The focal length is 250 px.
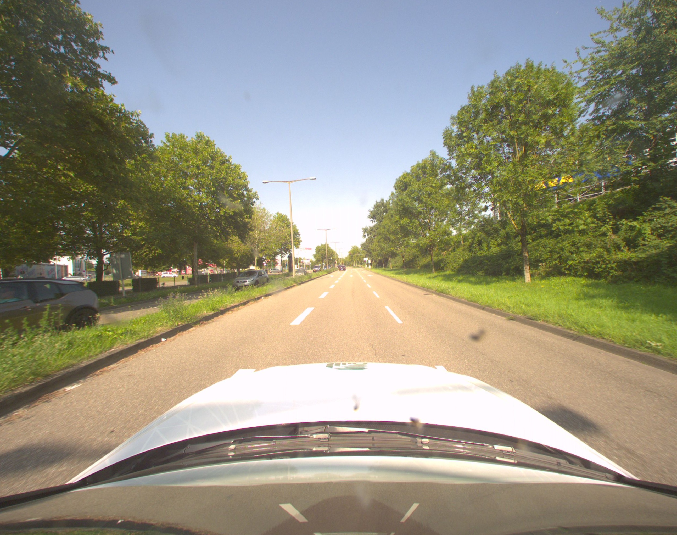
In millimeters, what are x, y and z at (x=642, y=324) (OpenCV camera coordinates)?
(5560, 1031, 4536)

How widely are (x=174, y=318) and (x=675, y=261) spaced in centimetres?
1563

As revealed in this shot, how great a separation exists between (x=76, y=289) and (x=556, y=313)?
12.2 m

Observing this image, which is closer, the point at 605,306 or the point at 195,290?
the point at 605,306

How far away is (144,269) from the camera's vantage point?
3156 cm

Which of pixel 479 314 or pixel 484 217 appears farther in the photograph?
pixel 484 217

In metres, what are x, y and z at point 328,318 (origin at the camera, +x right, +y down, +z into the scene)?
(-0.29, 1.51, 7.68)

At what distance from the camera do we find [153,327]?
19.6ft

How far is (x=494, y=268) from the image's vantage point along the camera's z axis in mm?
17638

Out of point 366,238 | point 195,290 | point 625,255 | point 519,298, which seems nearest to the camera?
point 519,298

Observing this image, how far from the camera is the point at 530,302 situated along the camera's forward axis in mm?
7099

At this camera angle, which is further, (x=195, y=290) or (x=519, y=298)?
(x=195, y=290)

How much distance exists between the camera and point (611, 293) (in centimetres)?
762

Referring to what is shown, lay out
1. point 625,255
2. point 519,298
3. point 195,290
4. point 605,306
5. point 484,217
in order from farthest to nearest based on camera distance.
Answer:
point 484,217 → point 195,290 → point 625,255 → point 519,298 → point 605,306

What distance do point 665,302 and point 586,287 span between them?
3716 millimetres

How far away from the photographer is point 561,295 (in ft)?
28.9

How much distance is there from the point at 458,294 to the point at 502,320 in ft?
13.7

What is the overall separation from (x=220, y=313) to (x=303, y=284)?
49.2 ft

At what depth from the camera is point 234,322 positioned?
7.61 m

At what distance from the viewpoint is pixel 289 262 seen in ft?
205

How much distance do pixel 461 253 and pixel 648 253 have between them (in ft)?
63.1

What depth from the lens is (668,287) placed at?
776cm

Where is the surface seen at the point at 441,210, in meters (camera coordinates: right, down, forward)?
(9.92, -5.46, 24.16)
